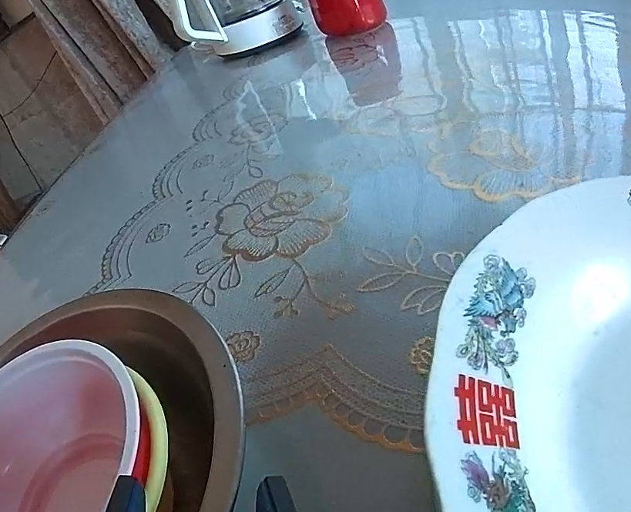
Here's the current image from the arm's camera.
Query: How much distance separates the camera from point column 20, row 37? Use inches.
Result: 46.8 in.
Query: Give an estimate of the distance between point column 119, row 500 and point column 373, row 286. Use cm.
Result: 16.3 cm.
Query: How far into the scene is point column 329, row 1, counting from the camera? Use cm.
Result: 51.7 cm.
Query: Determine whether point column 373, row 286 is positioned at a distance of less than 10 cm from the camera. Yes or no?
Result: No.
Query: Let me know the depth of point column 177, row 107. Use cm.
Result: 54.7 cm.
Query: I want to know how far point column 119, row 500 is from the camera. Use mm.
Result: 89 mm.
